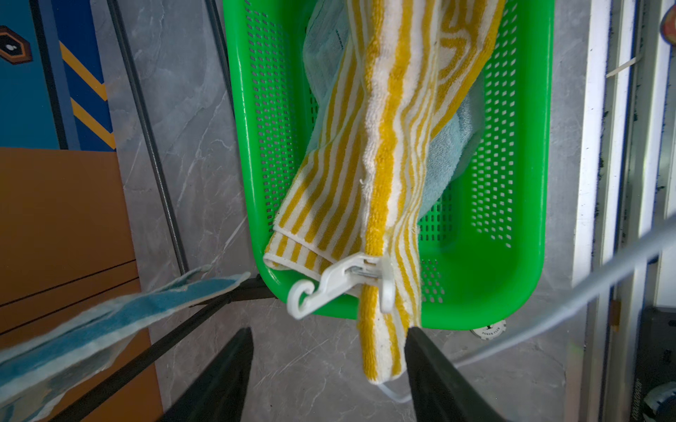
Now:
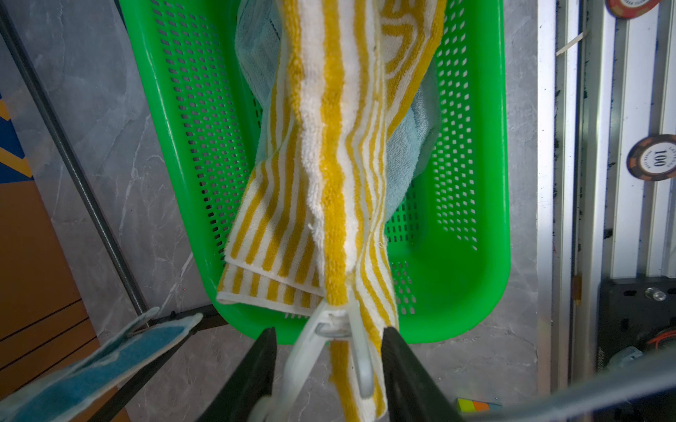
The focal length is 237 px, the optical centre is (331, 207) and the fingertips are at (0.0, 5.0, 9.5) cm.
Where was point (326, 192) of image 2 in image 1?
[381, 151]
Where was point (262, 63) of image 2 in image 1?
[324, 66]
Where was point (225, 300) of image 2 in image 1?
[269, 260]
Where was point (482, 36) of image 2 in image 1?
[532, 50]
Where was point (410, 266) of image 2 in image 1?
[440, 263]
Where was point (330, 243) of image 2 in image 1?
[376, 196]
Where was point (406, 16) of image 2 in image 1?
[461, 31]
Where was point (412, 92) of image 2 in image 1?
[459, 97]
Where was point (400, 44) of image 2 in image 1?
[453, 55]
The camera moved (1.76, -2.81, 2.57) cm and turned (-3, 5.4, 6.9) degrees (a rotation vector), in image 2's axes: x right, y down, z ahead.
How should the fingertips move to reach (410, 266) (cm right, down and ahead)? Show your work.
In image 1: (440, 263)
Lens distortion: small
With the camera's turn undone = (440, 263) rotated by (3, -5.4, -6.9) degrees = (418, 237)
Parallax in y = 237 - 266 = -29 px
Pixels from centre = 237 - 207 = 30 px
Depth = (focal length * move down - pixels from centre * move ahead) / parallax = (237 * (-2.81) - 30 * 2.57) / (-29) = (-665.97 - 77.1) / (-29) = -743.07 / (-29) = 25.6 cm
Right of the camera ≈ 8.5 cm
Down from the camera ≈ 6.0 cm
Offset = (right, down, depth) - fingertips = (8.5, 6.0, 25.6) - (0.0, 5.0, 9.5) = (8.5, 1.0, 16.1) cm
If I closed now, would that point be between the fingertips? no
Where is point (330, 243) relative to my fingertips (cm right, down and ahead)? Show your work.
In image 1: (376, 196)
Lens distortion: small
With the camera's turn undone = (376, 196) rotated by (3, -5.4, -6.9) degrees = (351, 180)
Parallax in y = 180 - 243 = -63 px
Pixels from centre = 180 - 207 = -27 px
Depth = (focal length * move down - pixels from centre * move ahead) / parallax = (237 * (-2.81) - (-27) * 2.57) / (-63) = (-665.97 - (-69.39)) / (-63) = -596.58 / (-63) = 9.5 cm
Right of the camera ≈ -0.1 cm
Down from the camera ≈ 1.3 cm
Offset = (right, down, depth) - fingertips = (-0.1, 1.3, 9.5) - (0.0, 5.0, 9.5) = (-0.1, -3.7, 0.0) cm
If I closed now, would that point be between the fingertips? no
